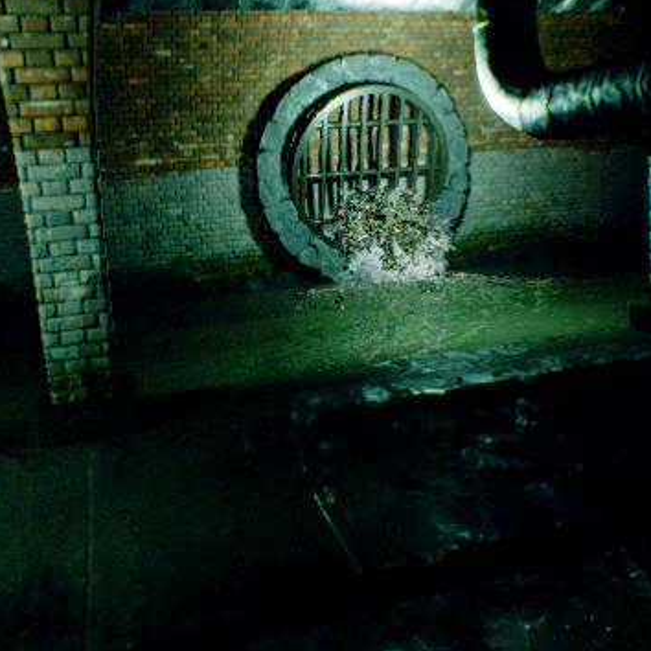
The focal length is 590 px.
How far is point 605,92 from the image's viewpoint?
16.1 feet

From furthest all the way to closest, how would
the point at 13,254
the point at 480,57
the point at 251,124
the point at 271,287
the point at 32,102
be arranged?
the point at 271,287 > the point at 251,124 > the point at 13,254 > the point at 480,57 > the point at 32,102

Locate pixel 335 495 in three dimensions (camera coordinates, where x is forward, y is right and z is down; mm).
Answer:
(3474, 37, 947)

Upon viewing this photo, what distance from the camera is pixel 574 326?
783cm

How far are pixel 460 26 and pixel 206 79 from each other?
3.87 meters

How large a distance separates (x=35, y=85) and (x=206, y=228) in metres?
5.43

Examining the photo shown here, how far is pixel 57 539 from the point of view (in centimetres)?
304

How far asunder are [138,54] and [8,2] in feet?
15.9

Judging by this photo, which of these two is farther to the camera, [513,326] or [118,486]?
[513,326]

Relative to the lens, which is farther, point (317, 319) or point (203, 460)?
point (317, 319)

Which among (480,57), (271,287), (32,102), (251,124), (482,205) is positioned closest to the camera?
(32,102)

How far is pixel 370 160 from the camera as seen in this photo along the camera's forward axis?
9231 millimetres

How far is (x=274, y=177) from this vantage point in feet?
27.9

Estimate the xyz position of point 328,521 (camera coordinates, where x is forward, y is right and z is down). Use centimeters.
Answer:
(328, 0, 103)

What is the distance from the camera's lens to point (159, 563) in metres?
2.94

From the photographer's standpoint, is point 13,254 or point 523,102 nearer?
point 523,102

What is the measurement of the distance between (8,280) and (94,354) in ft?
17.0

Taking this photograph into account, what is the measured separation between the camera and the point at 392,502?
3435mm

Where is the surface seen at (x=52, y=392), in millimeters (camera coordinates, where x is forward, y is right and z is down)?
(3558, -1713, 411)

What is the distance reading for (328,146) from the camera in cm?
892

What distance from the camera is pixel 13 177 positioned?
7.48 m

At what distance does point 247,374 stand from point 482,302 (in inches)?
161

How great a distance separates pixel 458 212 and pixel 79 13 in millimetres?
7411
